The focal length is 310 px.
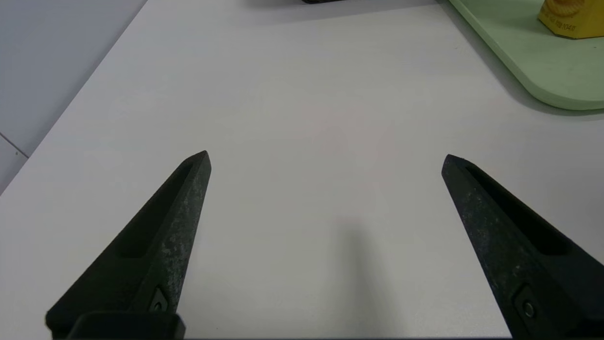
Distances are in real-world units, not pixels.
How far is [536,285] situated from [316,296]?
0.109 metres

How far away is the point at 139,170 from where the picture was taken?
0.244 m

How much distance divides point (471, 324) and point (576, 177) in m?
0.121

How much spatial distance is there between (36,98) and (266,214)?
0.878 ft

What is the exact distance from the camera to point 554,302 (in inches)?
2.71

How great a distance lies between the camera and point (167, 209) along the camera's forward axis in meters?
0.089

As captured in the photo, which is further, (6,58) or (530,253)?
(6,58)

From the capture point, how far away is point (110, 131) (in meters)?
0.281

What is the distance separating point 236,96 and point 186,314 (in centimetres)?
19.5

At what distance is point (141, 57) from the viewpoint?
0.374 m

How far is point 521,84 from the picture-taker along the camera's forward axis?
10.05 inches

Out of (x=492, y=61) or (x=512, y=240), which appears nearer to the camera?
(x=512, y=240)

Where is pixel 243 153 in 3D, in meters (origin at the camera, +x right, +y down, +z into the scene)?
(-0.045, -0.013, 0.242)

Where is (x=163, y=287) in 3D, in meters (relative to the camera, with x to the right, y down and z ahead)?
(-0.035, 0.030, 0.078)

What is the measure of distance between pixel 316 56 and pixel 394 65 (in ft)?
0.261

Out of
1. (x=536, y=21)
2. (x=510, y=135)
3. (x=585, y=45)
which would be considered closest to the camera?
(x=510, y=135)

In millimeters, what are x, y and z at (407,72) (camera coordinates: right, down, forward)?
(95, -88, 285)

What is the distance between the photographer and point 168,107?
296 mm

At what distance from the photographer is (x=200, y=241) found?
0.194 metres

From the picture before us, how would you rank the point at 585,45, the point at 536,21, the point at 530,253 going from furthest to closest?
1. the point at 536,21
2. the point at 585,45
3. the point at 530,253

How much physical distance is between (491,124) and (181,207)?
0.228 m

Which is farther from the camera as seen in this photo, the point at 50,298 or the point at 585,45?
the point at 585,45

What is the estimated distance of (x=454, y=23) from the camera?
1.093 ft
